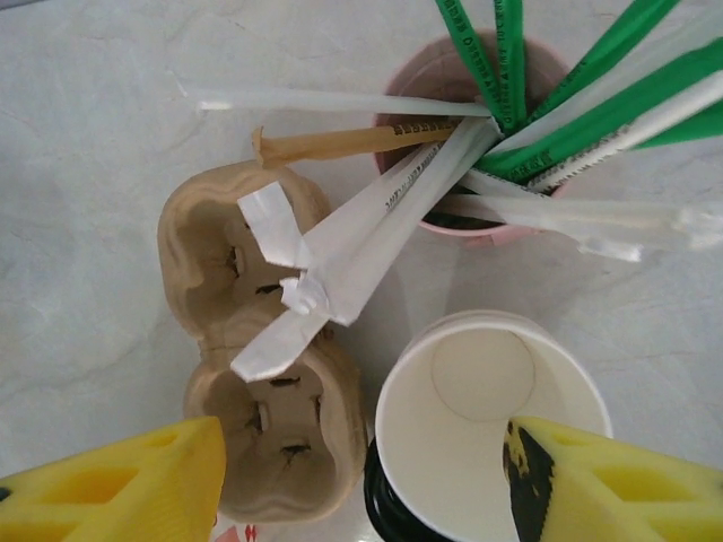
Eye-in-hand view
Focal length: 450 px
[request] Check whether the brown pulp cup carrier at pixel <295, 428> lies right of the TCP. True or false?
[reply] False.
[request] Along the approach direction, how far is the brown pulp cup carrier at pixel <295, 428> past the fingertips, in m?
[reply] 0.154
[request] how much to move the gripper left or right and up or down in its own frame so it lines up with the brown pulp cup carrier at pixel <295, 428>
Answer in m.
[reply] left: 0.043 and down: 0.154
